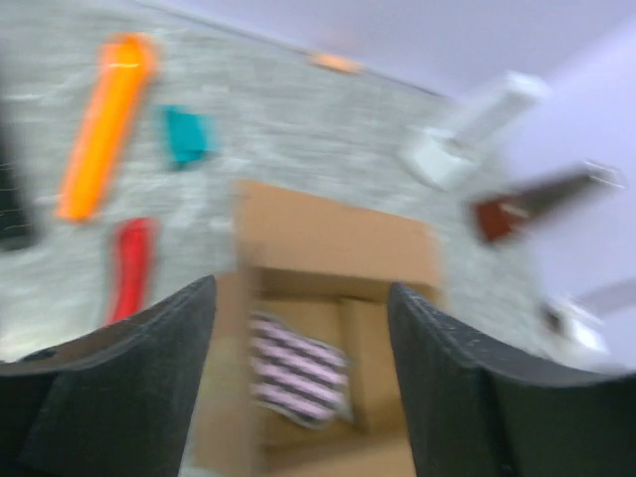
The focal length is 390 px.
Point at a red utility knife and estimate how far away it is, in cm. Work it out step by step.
Location: (133, 250)
Edges: (115, 270), (149, 274)
Size in pixels = √((149 - 115)² + (274 - 270)²) = 34 px
Actual size ≈ 3.2 cm
Depth = focal length · actual size / size in pixels = 390 · 3.2 / 34 = 36.7 cm
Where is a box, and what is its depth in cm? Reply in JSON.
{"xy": [321, 262], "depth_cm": 39.9}
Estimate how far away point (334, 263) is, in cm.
40.6
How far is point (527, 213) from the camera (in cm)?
64.4
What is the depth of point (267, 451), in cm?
38.8
